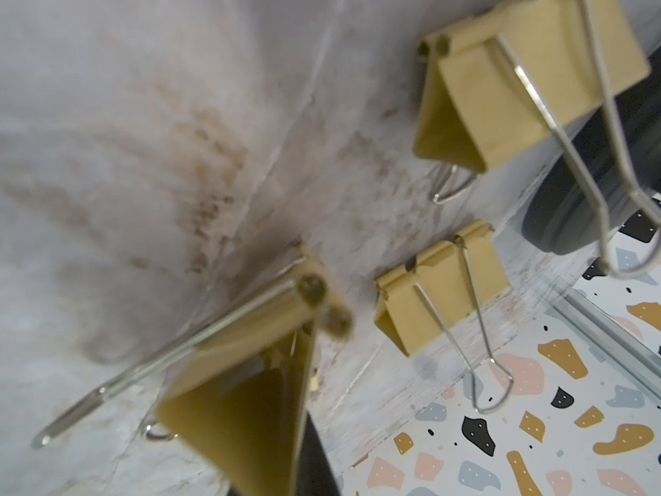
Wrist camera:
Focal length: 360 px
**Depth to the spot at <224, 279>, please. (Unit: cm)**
The depth is 8.4 cm.

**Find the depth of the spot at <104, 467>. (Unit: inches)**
That's 4.3 in.

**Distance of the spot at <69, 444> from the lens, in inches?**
The spot at <69, 444> sits about 3.6 in away.

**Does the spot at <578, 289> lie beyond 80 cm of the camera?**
no

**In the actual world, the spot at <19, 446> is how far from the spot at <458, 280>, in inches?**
I get 5.5 in.

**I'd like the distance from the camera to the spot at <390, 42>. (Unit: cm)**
That's 6.8 cm.

